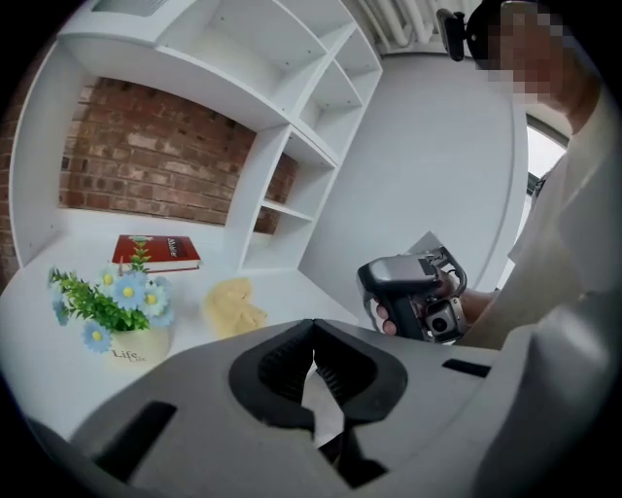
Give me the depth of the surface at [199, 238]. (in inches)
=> 20.6 inches
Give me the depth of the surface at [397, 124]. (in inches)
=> 26.2 inches
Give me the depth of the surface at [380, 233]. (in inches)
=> 30.5 inches
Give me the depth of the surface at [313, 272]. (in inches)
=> 40.4 inches
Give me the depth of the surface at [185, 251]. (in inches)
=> 14.9 inches
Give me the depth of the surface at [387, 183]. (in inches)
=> 29.5 inches
